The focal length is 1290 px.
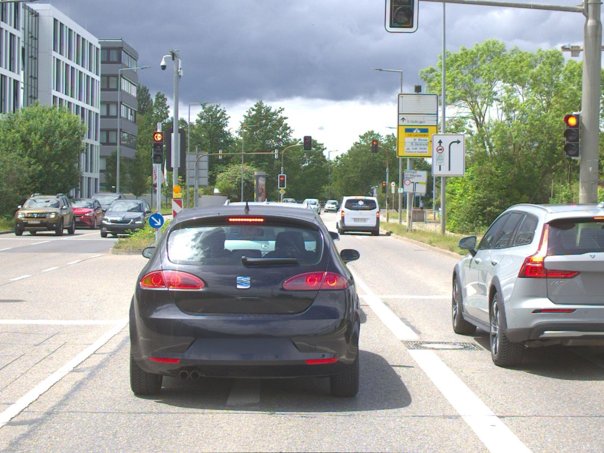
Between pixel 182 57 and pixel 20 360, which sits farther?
pixel 182 57

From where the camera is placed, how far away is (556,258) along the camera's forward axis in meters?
10.6

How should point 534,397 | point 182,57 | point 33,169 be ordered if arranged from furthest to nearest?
point 33,169
point 182,57
point 534,397

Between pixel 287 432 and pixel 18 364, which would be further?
pixel 18 364

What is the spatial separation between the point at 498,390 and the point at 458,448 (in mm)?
2560

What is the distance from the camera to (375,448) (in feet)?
26.4

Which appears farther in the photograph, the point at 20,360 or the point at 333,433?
the point at 20,360

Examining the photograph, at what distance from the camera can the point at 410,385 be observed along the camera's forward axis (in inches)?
421

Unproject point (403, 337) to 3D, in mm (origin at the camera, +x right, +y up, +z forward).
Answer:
(1133, -1226, 14402)

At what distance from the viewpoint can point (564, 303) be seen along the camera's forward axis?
10817 mm

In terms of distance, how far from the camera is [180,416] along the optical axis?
8.98 metres

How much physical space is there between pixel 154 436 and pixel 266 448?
78 cm

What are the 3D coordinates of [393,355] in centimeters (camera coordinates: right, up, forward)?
(91, -126, 1279)

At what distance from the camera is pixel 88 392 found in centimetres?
999

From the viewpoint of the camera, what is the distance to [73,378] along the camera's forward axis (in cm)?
1079

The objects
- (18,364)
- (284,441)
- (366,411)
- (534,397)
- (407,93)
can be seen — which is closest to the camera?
(284,441)

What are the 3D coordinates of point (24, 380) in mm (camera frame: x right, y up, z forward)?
(-2283, -1261, 10645)

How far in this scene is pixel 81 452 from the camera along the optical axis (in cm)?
771

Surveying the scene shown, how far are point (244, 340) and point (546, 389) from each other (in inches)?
113

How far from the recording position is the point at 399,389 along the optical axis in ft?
34.5

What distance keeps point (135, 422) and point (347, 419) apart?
1.48 meters

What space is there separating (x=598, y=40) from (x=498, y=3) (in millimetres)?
2122

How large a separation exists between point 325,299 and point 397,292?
12.4 metres
